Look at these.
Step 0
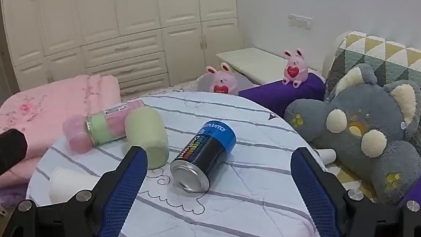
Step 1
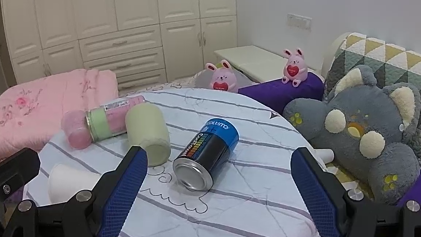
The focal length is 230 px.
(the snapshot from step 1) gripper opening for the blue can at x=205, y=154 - 2.3 inches
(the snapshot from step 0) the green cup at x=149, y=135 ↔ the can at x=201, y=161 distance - 4.4 inches
